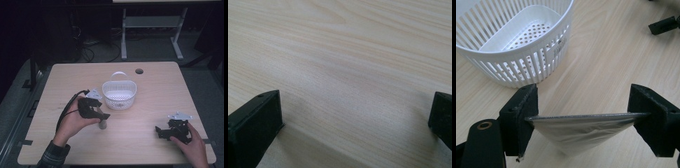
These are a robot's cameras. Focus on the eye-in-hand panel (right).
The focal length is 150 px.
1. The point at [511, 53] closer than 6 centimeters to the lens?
no
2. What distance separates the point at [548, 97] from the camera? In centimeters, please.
22.6 centimeters
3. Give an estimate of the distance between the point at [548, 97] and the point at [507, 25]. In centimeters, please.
13.4 centimeters
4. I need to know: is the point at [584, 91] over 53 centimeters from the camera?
no
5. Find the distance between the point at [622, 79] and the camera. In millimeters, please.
243 millimeters
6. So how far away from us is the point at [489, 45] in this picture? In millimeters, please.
229 millimeters
